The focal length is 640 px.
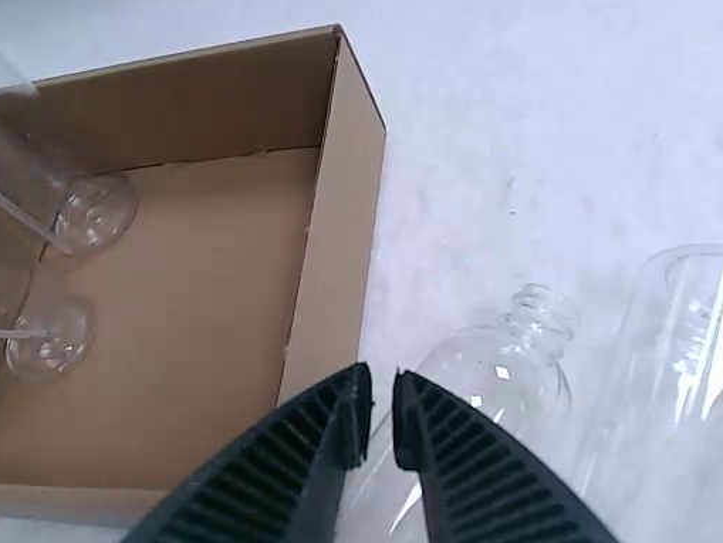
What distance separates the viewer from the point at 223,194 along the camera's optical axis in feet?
0.94

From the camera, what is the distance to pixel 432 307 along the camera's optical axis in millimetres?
216

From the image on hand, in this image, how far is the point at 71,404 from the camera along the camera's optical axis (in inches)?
10.05

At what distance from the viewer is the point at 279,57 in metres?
0.23

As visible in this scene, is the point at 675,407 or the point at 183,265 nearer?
the point at 675,407

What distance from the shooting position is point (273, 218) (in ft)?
0.89

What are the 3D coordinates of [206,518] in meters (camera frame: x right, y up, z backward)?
(-0.022, -0.035, -0.092)

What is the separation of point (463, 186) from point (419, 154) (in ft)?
0.09

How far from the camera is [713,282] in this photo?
0.620ft

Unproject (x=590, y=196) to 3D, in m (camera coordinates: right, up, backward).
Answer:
(0.079, 0.026, -0.219)

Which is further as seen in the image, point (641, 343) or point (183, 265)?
point (183, 265)

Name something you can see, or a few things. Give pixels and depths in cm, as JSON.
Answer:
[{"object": "tabletop", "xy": [578, 94], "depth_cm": 24.4}, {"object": "uncapped bottle", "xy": [507, 370], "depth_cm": 19.7}]

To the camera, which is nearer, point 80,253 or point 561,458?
point 561,458

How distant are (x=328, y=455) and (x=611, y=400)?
4.08 inches

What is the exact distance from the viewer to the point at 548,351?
0.639 feet

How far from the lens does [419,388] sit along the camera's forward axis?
130mm

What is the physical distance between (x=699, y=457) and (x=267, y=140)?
0.668 ft

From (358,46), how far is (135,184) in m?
0.12
